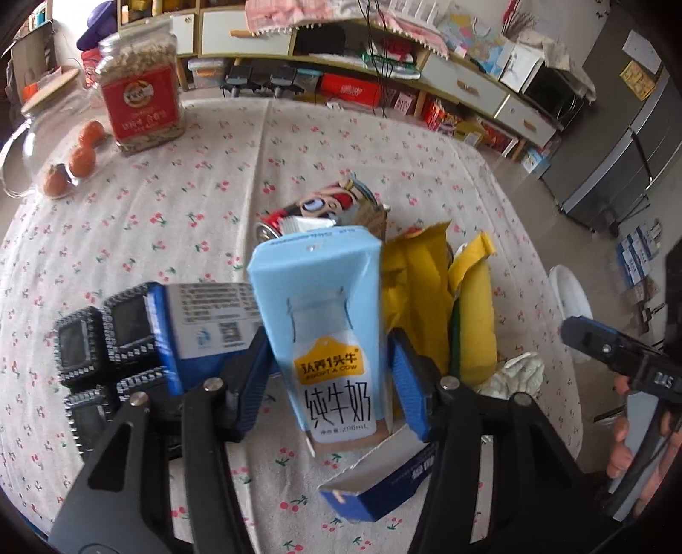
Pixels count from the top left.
Question: What does the light-blue milk carton at 324,324 measure across in cm? Number only.
Answer: 4.5

Question: Estimate the camera's range to the open blue box at 384,482. Report lengths in cm. Number only.
Answer: 9.8

Question: Which of the yellow wrapper at 420,298 and the light-blue milk carton at 324,324 is at the front, depth-wise?
Answer: light-blue milk carton

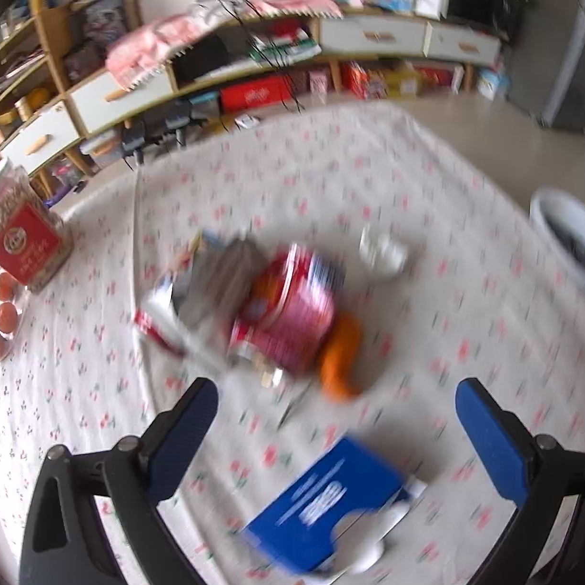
Question: Estimate the camera's range to the white bin at 581,248. Report lengths in cm. Number only.
Answer: 35.2

Question: Which of the torn blue carton at 324,505 and the cherry-print table at 467,200 is at the front, depth-wise?
Answer: torn blue carton

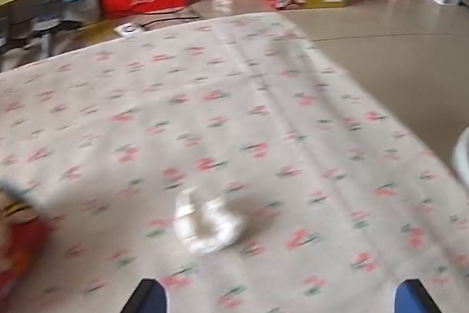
Question: Estimate the camera's range to the crumpled white tissue at 208,221. Report lengths in cm. Number only.
Answer: 21.6

